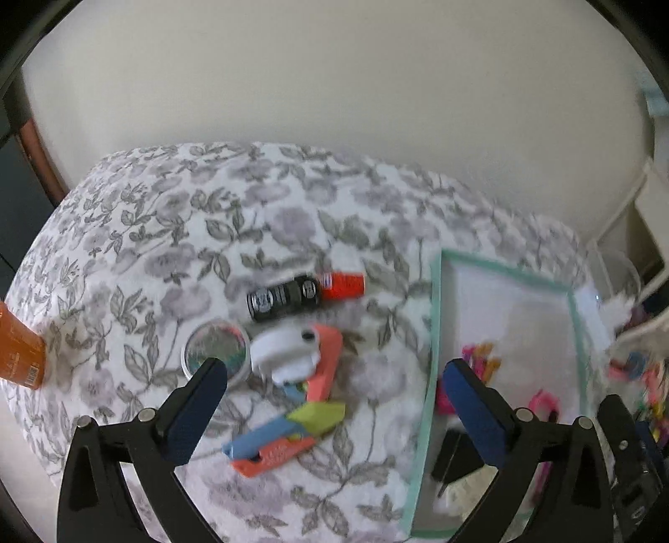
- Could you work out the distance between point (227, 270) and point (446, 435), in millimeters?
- The vector from point (227, 270) to point (446, 435) has a length of 286mm.
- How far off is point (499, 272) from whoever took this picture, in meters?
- In camera coordinates, point (499, 272) has a depth of 0.271m.
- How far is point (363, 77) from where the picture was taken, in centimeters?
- Measured from the camera, point (363, 77) is 30.2cm away.
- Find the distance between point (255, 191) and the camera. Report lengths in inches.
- The depth of point (255, 191) is 13.7in.
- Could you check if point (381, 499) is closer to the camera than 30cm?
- Yes.
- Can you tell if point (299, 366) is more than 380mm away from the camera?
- No.
